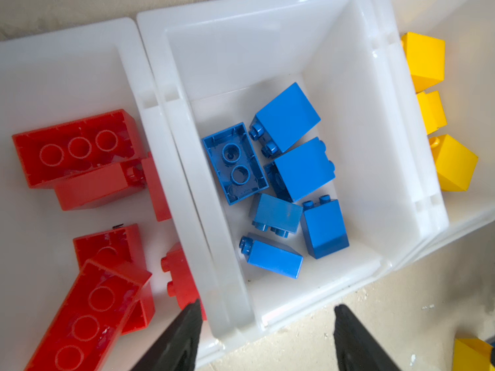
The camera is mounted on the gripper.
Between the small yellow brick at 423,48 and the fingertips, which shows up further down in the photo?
The fingertips
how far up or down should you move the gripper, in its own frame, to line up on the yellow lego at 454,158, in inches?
up by 1.0
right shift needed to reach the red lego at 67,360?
No
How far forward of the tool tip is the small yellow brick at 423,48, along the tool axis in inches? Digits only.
5.9
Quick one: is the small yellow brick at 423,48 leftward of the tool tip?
No
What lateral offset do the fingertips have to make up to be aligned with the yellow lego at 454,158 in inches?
right by 6.3
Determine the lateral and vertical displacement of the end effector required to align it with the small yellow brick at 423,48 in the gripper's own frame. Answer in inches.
right by 5.2, up by 4.1
